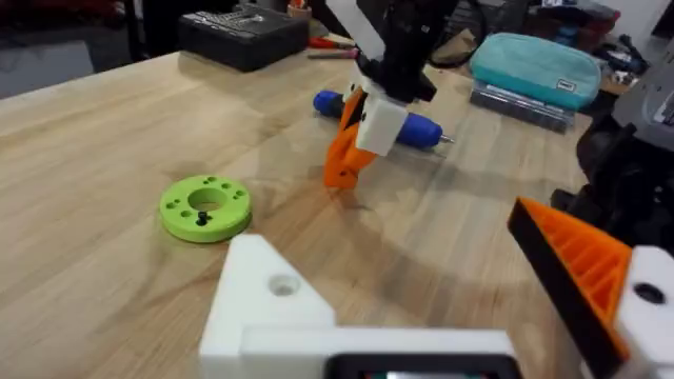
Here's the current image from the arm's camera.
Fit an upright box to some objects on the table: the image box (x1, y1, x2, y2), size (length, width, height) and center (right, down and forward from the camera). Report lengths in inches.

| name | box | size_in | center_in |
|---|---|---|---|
| green plastic ring | [159, 176, 251, 243] | [3.3, 3.1, 1.1] | [-5.2, 0.8, 15.1] |

